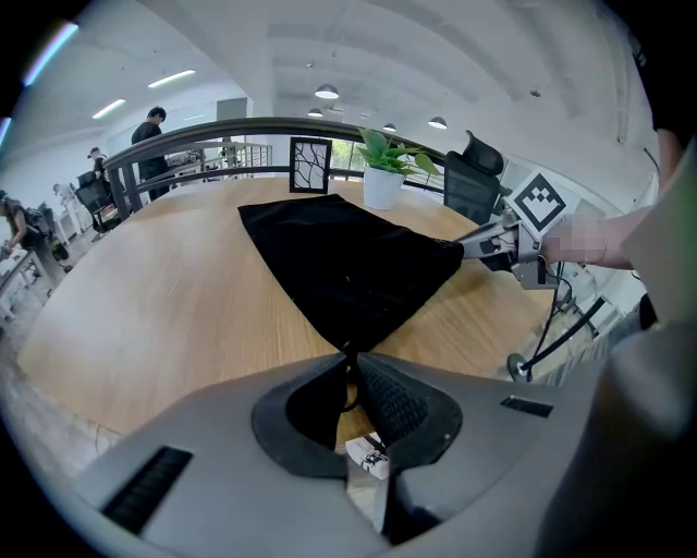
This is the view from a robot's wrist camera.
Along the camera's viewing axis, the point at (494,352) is 5.1 in out.
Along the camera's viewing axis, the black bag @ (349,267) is 7.4 in out.
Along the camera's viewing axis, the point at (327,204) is 14.0 in out.
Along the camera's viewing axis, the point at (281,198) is 14.8 in out.
